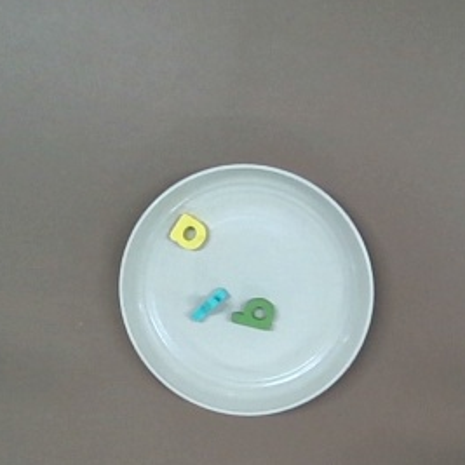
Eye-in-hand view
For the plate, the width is 0.198 m.
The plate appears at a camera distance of 0.536 m.
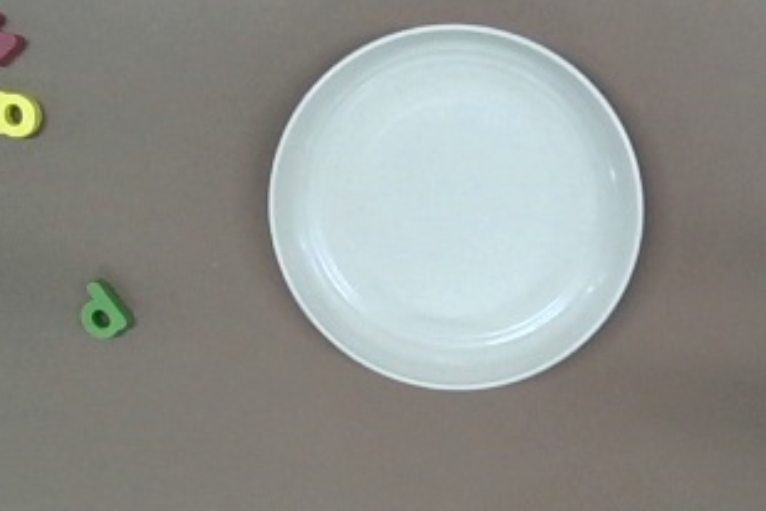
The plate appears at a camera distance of 0.524 m.
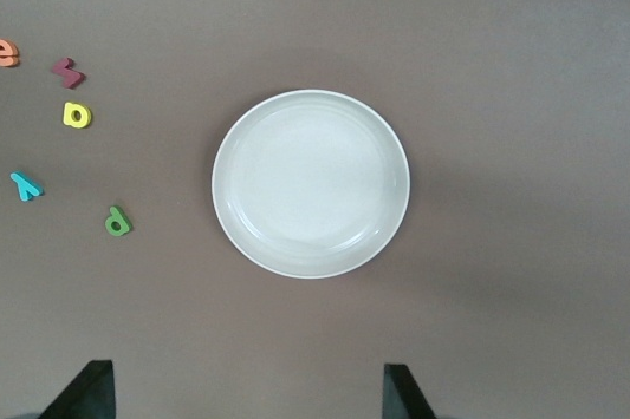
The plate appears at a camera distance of 0.476 m.
